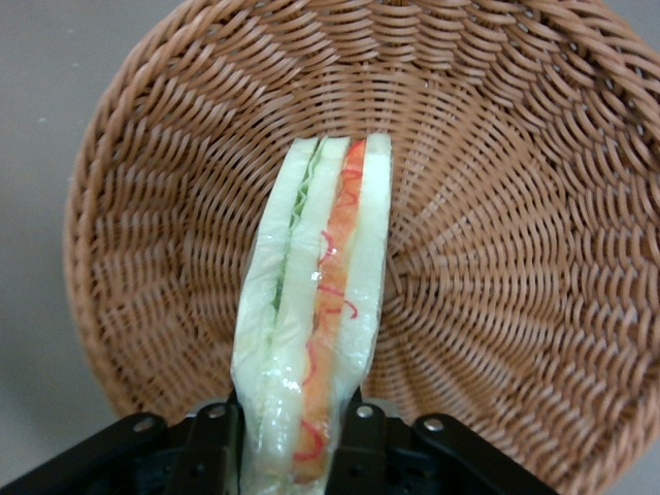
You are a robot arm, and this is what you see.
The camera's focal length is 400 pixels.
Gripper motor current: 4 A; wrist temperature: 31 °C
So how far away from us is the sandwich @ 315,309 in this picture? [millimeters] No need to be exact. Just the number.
132
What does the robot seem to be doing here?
Moving a sandwich into or out of a basket
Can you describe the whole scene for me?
A black gripper is holding a sandwich in clear wrapping over a round, brown woven basket. The sandwich has white bread with green and orange-red layers showing. The basket sits on a plain grey surface.
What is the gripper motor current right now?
The gripper motor current is 4 A.
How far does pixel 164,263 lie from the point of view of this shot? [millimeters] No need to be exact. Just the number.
227
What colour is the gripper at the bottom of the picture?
The gripper is black.
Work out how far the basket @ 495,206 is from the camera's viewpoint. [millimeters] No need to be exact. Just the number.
206
